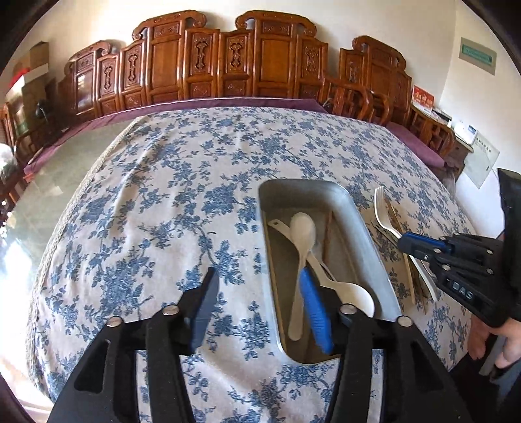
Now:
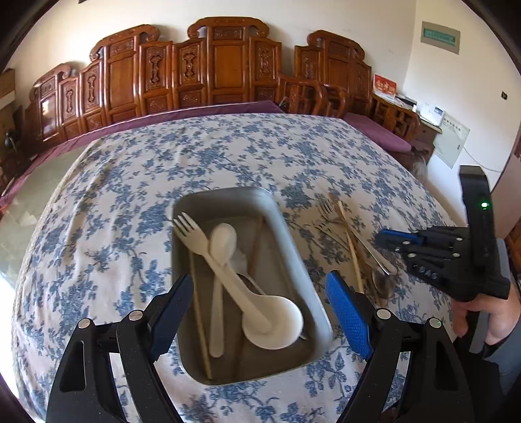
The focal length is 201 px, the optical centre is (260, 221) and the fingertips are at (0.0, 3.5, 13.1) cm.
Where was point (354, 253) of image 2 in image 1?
[405, 254]
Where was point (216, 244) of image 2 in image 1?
[298, 231]
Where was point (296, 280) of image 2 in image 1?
[367, 271]
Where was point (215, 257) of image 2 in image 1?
[298, 244]
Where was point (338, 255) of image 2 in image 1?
[392, 254]
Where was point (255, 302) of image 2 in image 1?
[337, 289]
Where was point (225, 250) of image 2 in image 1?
[308, 238]
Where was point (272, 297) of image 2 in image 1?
[350, 284]
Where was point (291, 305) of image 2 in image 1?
[365, 293]
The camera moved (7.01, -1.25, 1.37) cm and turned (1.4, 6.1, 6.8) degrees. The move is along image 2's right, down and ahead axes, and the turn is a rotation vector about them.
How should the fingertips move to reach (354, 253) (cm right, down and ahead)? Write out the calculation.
In image 1: (405, 254)
Lens distortion: too large to triangulate
Depth by eye ~ 25.0 cm
Right of the camera ~ 12.8 cm
Down from the camera ~ 4.3 cm
From the fingertips = (right, down, depth) - fingertips = (12.8, 4.3, 25.0) - (0.0, 3.5, 13.1) = (12.8, 0.8, 11.9) cm
Between the fingers? no
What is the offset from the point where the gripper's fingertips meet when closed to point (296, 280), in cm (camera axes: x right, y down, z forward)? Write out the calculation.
In image 1: (367, 271)
Lens distortion: too large to triangulate
Depth by eye ~ 20.3 cm
Right of the camera ~ 3.9 cm
Down from the camera ~ 6.2 cm
From the fingertips = (right, down, depth) - fingertips = (3.9, 6.2, 20.3) - (0.0, 3.5, 13.1) = (3.9, 2.7, 7.2) cm
Between the fingers? no
